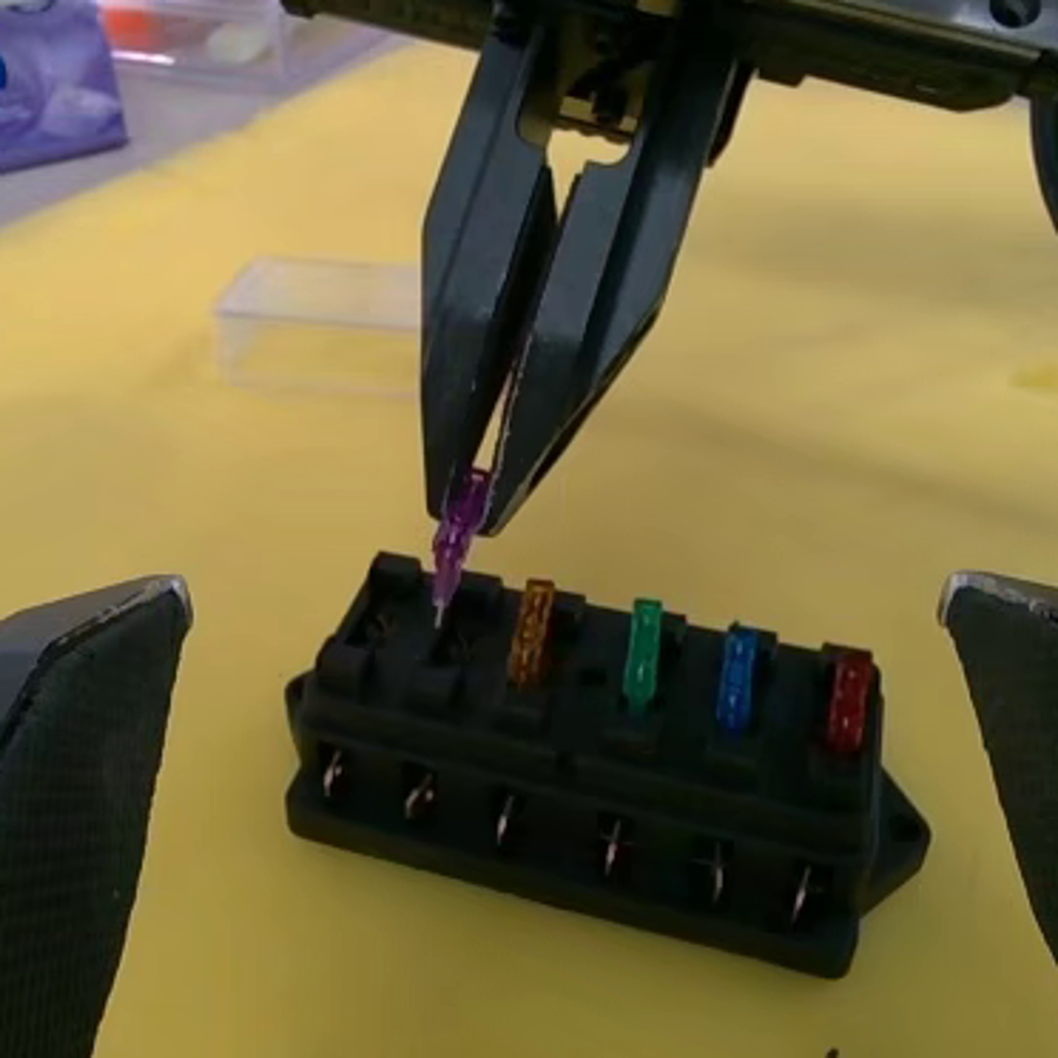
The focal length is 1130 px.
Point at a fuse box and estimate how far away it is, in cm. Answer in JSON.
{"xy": [590, 766], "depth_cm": 17.3}
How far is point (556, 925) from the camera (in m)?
0.18
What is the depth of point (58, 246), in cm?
39.9
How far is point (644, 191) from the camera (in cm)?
15.5
